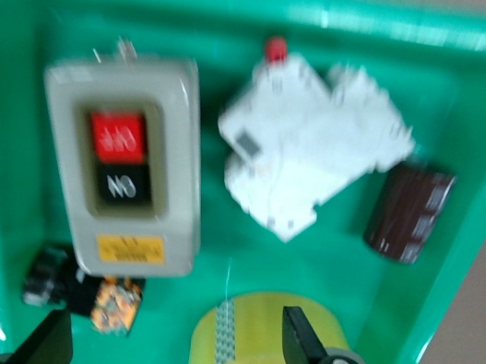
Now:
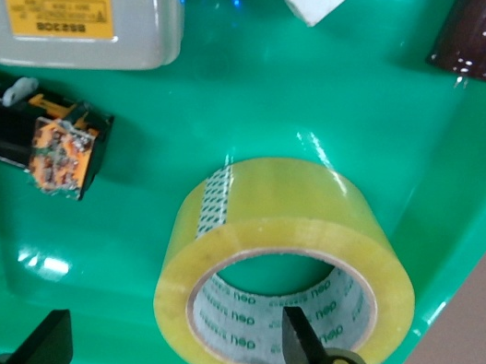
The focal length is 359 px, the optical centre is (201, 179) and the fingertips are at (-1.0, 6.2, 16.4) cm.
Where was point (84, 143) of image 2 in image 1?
[131, 300]
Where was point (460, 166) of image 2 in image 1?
[395, 299]
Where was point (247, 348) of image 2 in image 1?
out of view
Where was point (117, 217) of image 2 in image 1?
[148, 335]
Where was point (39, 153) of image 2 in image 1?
[98, 306]
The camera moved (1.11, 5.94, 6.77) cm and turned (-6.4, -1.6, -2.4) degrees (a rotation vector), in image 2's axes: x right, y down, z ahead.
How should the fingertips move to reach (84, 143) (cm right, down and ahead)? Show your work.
Same point in image 1: (131, 300)
Lens distortion: small
Corrected for the turn = (131, 300) rotated by (6.4, 1.6, 2.4) degrees = (139, 254)
Parallax in y = 254 - 143 = 111 px
Pixels from centre = 254 - 179 = 75 px
Depth = (focal length × move down - pixels from centre × move ahead) / parallax = (359 × 5.94 - 75 × 6.77) / 111 = (2132.46 - 507.75) / 111 = 1624.71 / 111 = 14.6 cm
Right of the camera = (x - centre x) × depth / focal length = (84 - 201) × 14.6 / 359 = -4.8 cm
Down from the camera = (y - centre y) × depth / focal length = (143 - 179) × 14.6 / 359 = -1.5 cm
Offset = (right, down, depth) - fingertips = (-4.8, -1.5, 14.6) - (-1.0, 6.2, 16.4) = (-3.8, -7.7, -1.8) cm
Between the fingers? no
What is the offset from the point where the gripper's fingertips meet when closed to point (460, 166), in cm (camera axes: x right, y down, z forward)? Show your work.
Same point in image 1: (395, 299)
Lens distortion: small
Corrected for the turn = (395, 299) rotated by (6.4, 1.6, 2.4) degrees = (397, 265)
Parallax in y = 265 - 166 = 99 px
Pixels from centre = 265 - 179 = 86 px
Depth = (focal length × move down - pixels from centre × move ahead) / parallax = (359 × 5.94 - 86 × 6.77) / 99 = (2132.46 - 582.22) / 99 = 1550.24 / 99 = 15.7 cm
Right of the camera ≈ 11.5 cm
Down from the camera ≈ -0.6 cm
Offset = (right, down, depth) - fingertips = (11.5, -0.6, 15.7) - (-1.0, 6.2, 16.4) = (12.5, -6.8, -0.7) cm
Between the fingers? no
